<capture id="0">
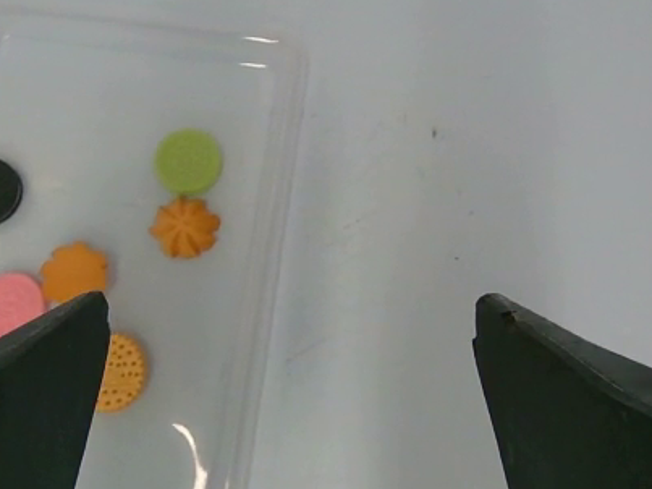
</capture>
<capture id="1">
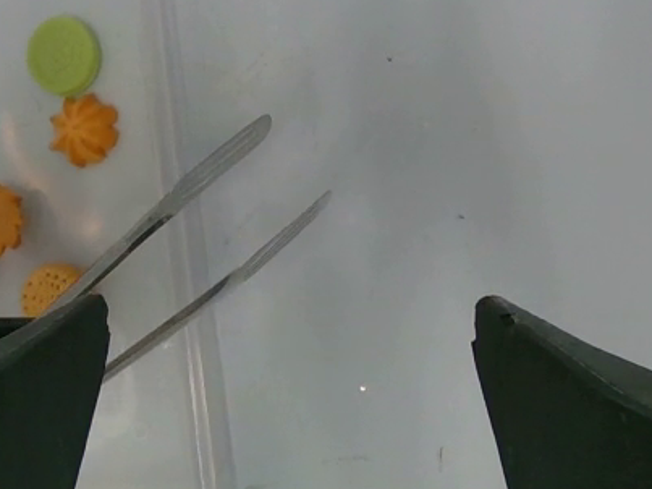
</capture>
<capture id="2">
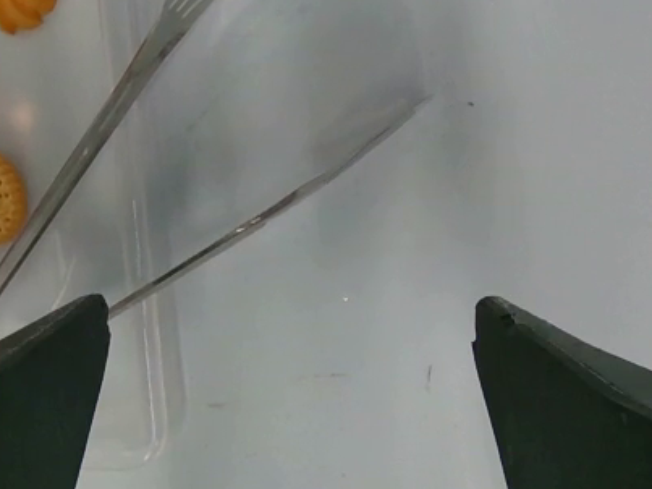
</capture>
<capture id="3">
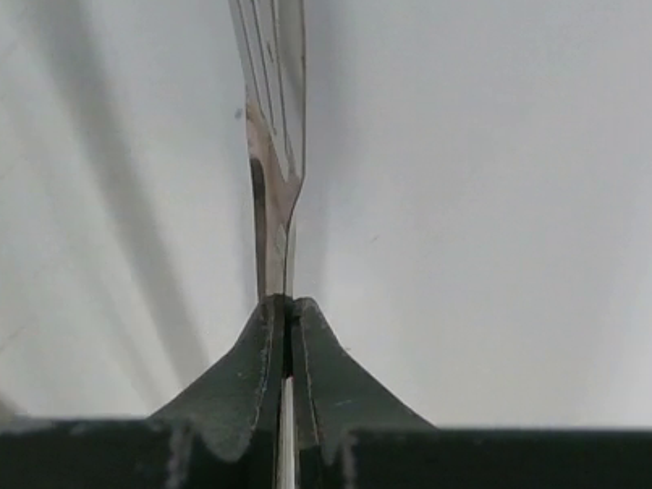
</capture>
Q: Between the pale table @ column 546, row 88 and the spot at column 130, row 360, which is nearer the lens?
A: The pale table @ column 546, row 88
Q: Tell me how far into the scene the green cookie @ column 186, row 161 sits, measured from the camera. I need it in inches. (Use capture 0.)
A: Approximately 16.5 inches
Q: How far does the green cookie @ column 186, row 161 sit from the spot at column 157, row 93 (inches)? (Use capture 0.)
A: Approximately 2.4 inches
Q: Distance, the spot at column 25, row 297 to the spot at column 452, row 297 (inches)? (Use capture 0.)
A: Approximately 10.7 inches
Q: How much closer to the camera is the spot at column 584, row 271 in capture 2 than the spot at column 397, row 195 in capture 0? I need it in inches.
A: 6.2 inches
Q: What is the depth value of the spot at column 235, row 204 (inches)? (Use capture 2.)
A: Approximately 11.5 inches
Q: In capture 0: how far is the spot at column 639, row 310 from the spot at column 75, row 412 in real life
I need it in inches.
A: Approximately 15.1 inches
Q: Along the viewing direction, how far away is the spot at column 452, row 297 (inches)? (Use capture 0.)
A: Approximately 16.2 inches
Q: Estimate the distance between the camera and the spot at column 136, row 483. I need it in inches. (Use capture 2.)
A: Approximately 12.8 inches
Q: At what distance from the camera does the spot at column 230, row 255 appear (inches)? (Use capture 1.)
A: Approximately 13.5 inches
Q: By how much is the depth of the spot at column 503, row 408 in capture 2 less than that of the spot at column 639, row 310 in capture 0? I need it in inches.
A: 11.2 inches
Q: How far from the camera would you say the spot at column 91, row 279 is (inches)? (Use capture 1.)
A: Approximately 14.3 inches
